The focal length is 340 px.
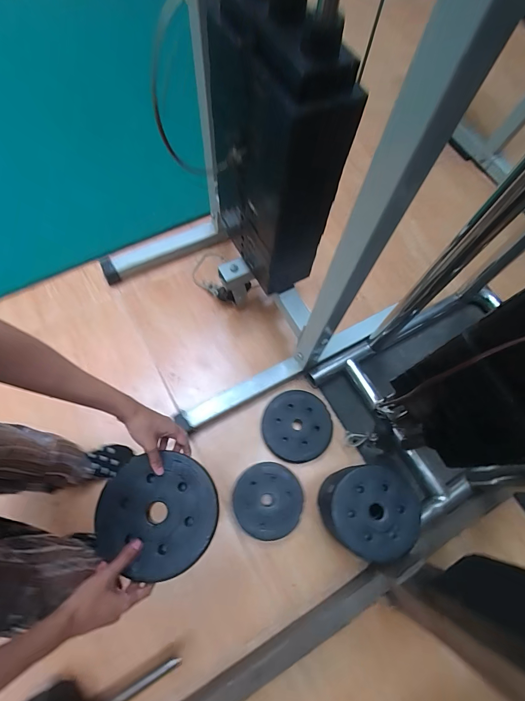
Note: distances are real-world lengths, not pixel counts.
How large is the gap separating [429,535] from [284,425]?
0.435 metres

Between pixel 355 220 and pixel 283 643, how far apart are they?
34.31 inches

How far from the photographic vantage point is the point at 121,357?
1016 millimetres

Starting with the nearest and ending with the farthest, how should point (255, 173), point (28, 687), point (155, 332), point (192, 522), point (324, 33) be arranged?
point (324, 33) → point (192, 522) → point (255, 173) → point (28, 687) → point (155, 332)

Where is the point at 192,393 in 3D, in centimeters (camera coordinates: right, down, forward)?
(-20.1, 12.5, 96.6)

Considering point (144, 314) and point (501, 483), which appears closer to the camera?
point (501, 483)

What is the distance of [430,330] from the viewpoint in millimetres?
1036

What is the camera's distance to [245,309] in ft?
3.497

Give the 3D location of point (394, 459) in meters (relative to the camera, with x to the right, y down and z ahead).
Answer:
(0.353, 0.293, 0.891)

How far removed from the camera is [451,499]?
2.747 ft

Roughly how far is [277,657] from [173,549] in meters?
0.483

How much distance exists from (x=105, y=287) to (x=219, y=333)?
39.1cm

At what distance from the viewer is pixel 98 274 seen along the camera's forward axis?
42.74 inches

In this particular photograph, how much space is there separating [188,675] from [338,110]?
1.054 m

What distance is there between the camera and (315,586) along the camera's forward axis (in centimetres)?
79.5

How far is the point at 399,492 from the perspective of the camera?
69.5cm

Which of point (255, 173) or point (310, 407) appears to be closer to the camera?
point (255, 173)

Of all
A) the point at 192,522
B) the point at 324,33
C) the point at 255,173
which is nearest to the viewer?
the point at 324,33

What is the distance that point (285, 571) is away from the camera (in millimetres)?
801

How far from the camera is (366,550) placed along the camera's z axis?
2.157 ft

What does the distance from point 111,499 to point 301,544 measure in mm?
523

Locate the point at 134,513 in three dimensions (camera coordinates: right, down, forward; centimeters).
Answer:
(-18.6, 23.7, 48.0)

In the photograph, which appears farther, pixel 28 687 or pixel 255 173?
pixel 28 687
